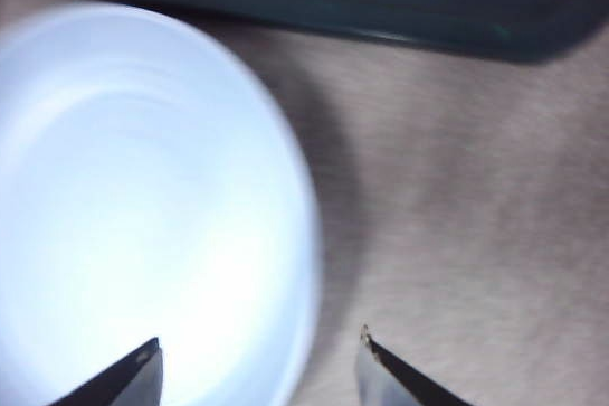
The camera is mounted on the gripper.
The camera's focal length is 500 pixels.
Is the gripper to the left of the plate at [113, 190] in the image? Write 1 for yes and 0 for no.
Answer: 0
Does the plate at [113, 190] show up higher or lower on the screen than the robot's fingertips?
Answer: higher
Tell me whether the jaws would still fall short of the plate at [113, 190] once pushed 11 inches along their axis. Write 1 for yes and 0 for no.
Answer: 0
